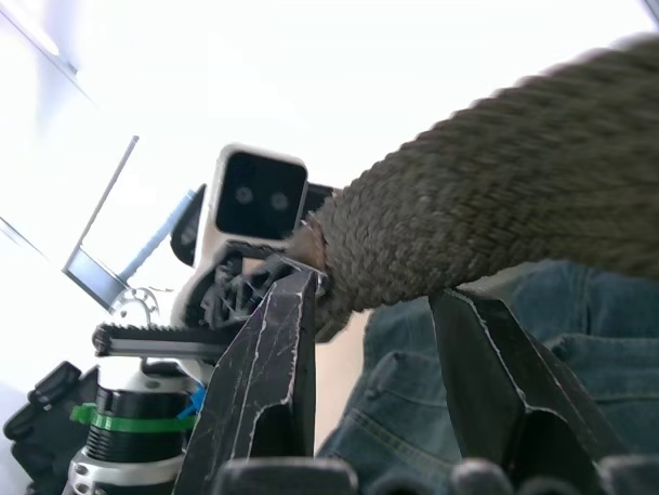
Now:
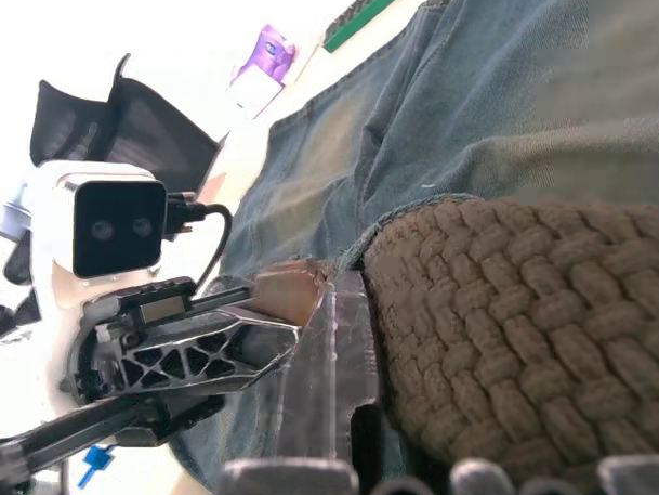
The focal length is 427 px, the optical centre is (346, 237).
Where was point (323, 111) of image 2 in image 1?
hidden
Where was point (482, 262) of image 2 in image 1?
moved
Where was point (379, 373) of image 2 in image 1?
on the gripper
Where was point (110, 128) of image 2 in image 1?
hidden
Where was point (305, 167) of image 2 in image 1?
hidden
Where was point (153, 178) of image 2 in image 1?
moved
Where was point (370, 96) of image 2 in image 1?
hidden
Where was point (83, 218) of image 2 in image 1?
moved
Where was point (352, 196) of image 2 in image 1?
hidden
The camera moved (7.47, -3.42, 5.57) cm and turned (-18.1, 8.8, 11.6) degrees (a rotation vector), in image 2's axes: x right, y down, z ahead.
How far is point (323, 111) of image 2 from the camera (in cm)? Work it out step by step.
In image 1: hidden, so can't triangulate
Estimated depth ≈ 45.5 cm
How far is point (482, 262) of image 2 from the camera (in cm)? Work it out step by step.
In image 1: it moved, so can't triangulate
Estimated depth ≈ 7.0 cm
